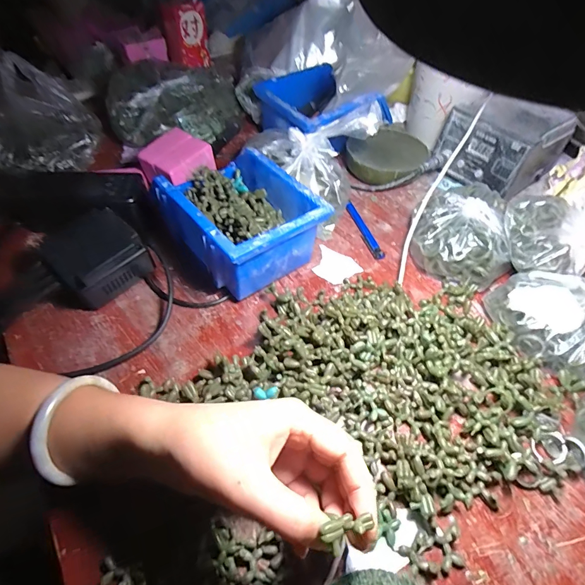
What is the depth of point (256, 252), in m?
0.35
